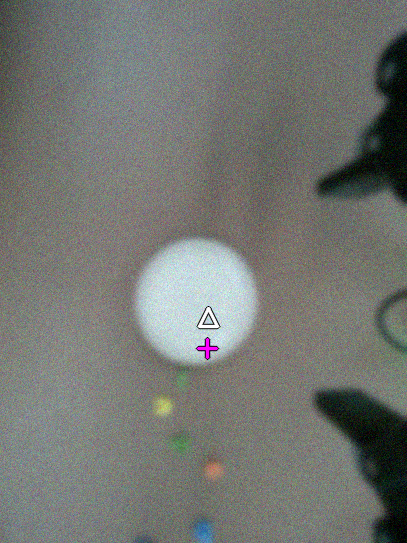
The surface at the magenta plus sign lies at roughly 54.5 centimeters from the camera.
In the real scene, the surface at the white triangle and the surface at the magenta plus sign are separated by 5.0 centimeters, point to point.
